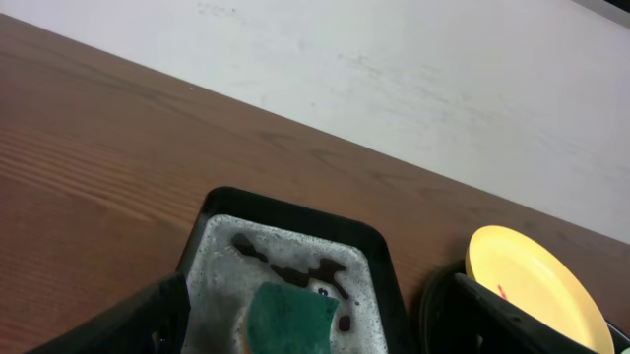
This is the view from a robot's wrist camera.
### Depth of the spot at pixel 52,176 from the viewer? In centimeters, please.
29.4

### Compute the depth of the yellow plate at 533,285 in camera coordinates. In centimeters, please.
40.8

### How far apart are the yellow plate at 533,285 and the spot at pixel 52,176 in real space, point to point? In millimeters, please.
555

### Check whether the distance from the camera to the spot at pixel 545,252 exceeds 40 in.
No.

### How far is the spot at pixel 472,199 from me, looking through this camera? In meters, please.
0.616

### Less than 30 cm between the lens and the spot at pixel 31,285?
Yes.

